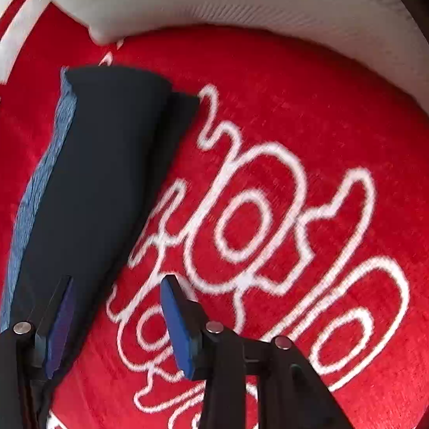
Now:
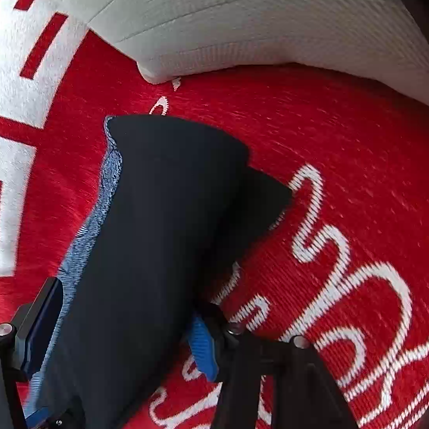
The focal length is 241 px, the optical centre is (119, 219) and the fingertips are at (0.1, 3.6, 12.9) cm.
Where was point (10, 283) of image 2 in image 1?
out of view
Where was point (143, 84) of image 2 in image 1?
[93, 45]
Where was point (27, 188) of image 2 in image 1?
out of view
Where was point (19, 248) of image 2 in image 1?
out of view
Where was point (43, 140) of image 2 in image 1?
[6, 92]
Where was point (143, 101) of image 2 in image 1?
[92, 58]
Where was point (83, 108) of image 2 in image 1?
[41, 64]
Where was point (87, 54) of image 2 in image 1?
[47, 22]
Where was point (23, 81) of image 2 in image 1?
out of view
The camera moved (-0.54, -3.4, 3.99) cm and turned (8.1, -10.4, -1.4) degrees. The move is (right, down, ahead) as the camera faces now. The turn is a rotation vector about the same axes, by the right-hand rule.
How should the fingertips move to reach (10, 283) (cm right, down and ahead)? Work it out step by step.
Match in image 1: out of view, so can't triangulate
Depth by eye ≈ 29.9 cm
Right of the camera ≈ -15.0 cm
Down from the camera ≈ 8.8 cm
From the fingertips = (right, down, depth) - fingertips = (-15.0, 8.8, 29.9) - (0.1, 3.6, 12.9) = (-15.1, 5.2, 17.0) cm
Between the fingers? no
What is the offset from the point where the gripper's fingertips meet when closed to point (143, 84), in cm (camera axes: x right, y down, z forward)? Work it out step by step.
Match in image 1: (93, 45)
Lens distortion: too large to triangulate
Depth by eye ≈ 20.3 cm
Right of the camera ≈ 2.4 cm
Down from the camera ≈ -12.9 cm
From the fingertips = (right, down, depth) - fingertips = (2.4, -12.9, 20.3) - (0.1, 3.6, 12.9) = (2.3, -16.5, 7.4) cm
Between the fingers? no
